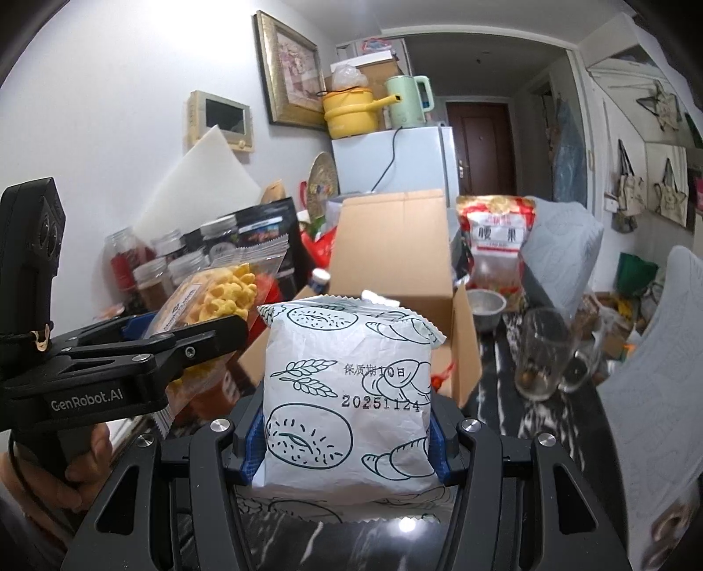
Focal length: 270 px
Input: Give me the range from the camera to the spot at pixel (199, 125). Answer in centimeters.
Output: 46.4
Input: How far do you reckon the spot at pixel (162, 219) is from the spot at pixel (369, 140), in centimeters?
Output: 86.5
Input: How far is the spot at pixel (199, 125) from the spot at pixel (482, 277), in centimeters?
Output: 71.5
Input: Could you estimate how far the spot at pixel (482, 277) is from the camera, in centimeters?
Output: 50.1
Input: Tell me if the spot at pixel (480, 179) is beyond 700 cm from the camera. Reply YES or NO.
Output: NO
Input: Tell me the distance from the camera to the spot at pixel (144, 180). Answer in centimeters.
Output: 38.7
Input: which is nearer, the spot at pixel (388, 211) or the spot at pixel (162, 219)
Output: spot at pixel (162, 219)
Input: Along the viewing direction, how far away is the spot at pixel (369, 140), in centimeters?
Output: 97.0
